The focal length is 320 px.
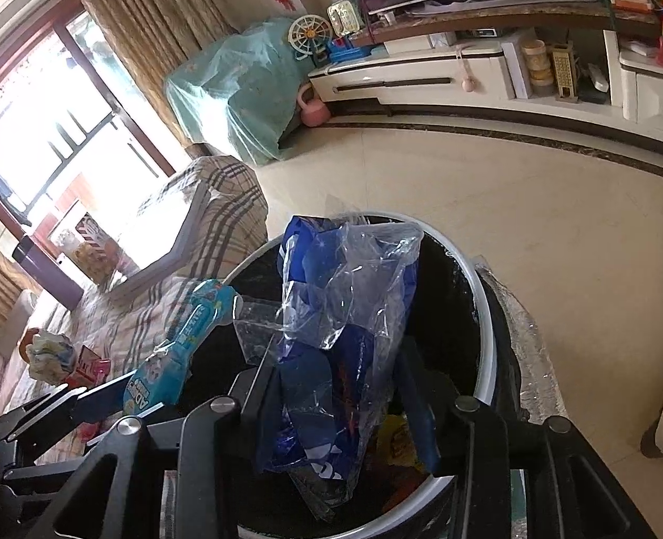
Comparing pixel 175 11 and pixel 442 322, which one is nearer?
pixel 442 322

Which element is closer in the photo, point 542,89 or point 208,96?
point 542,89

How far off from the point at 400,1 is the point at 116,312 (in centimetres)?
149.4

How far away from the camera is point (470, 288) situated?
13.4 cm

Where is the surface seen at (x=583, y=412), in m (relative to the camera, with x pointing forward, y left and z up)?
(0.405, -0.446, -0.260)

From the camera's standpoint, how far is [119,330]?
322mm

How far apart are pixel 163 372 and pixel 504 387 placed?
16.0 cm

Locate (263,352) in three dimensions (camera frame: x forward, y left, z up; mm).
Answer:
(107, 23, -29)

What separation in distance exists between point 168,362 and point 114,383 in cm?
4.7

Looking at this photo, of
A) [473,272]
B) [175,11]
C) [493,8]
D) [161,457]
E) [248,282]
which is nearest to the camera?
[161,457]

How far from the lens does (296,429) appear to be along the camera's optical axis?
0.310 feet

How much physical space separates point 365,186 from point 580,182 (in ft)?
2.486

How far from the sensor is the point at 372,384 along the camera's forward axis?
9.7cm

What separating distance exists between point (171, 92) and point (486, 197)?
2203 millimetres

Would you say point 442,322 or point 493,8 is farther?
point 493,8

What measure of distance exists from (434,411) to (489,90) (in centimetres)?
121.0

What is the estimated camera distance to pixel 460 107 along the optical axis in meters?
1.110

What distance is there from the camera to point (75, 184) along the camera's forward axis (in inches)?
111.84

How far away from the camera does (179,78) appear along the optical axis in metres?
1.806

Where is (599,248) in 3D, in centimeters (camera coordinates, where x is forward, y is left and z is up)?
(56.3, -62.3, 4.4)

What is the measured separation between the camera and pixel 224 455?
6.2cm

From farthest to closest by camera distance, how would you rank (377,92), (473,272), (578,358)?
(377,92) → (578,358) → (473,272)

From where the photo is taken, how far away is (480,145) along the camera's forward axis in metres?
1.002
